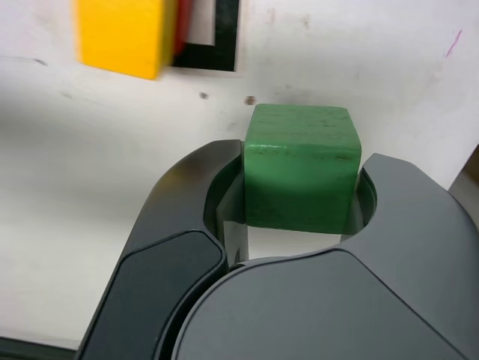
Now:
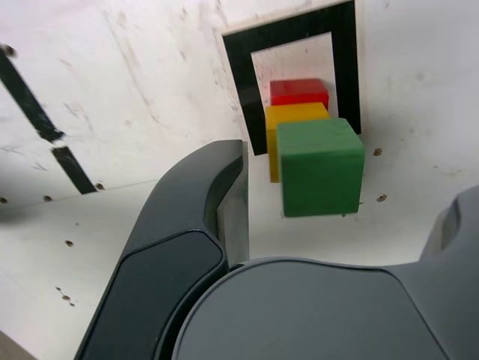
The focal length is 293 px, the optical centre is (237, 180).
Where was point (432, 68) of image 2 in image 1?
[307, 23]
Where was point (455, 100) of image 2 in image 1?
[323, 68]
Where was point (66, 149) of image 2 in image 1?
out of view
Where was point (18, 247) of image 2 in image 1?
out of view
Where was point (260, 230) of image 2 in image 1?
[111, 165]
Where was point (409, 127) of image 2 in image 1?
[278, 85]
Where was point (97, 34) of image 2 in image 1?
out of view
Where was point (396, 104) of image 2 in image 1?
[269, 53]
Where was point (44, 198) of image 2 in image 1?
out of view
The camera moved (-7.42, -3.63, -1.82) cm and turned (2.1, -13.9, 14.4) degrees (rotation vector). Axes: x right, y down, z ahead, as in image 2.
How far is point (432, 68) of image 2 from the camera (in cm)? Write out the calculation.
Same point in image 1: (307, 23)
Lens distortion: small
Without the rotation = (307, 23) rotated by (-2.1, 13.9, -14.4) degrees = (341, 3)
Parallax in x = 341 - 432 = -91 px
Pixels from centre = 341 - 237 = 104 px
Depth = (focal length × move right - pixels from centre × move ahead) / parallax = (293 × (-7.42) - 104 × (-1.82)) / (-91) = (-2174.06 - (-189.28)) / (-91) = -1984.78 / (-91) = 21.8 cm
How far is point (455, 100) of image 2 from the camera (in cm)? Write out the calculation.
Same point in image 1: (323, 68)
Lens distortion: small
Without the rotation = (323, 68) rotated by (-2.1, 13.9, -14.4) degrees = (372, 42)
Parallax in x = 372 - 455 = -83 px
Pixels from centre = 372 - 237 = 135 px
Depth = (focal length × move right - pixels from centre × move ahead) / parallax = (293 × (-7.42) - 135 × (-1.82)) / (-83) = (-2174.06 - (-245.7)) / (-83) = -1928.36 / (-83) = 23.2 cm
